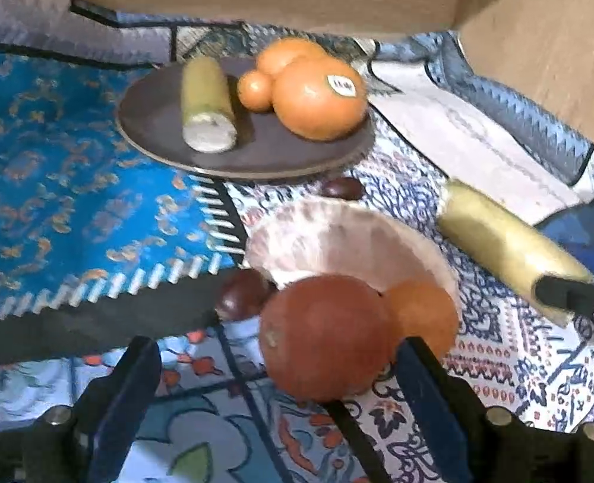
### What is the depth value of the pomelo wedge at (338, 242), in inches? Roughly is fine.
7

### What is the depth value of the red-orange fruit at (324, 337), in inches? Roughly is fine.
5

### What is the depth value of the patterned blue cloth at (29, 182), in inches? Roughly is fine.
8

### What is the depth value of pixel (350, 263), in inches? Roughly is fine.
7

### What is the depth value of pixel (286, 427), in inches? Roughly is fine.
5

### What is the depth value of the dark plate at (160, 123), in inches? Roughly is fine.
10

